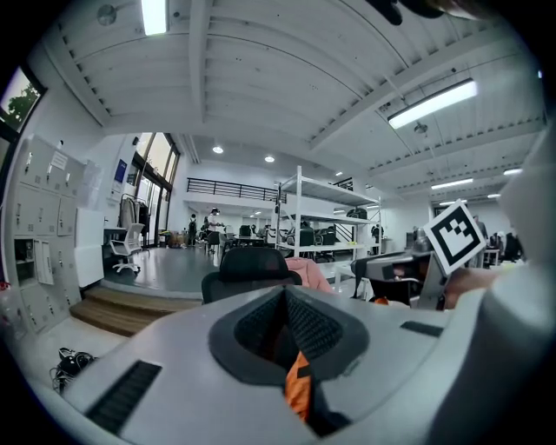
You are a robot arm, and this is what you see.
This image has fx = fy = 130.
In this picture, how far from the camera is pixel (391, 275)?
It's 14.6 cm away.
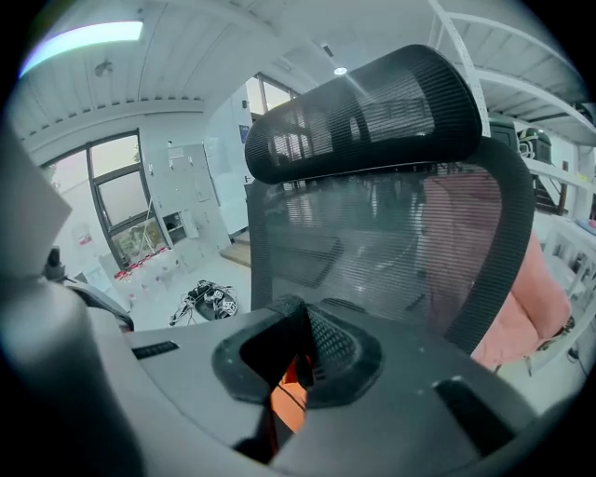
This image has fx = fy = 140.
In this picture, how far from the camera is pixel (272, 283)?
It's 34.6 cm away.
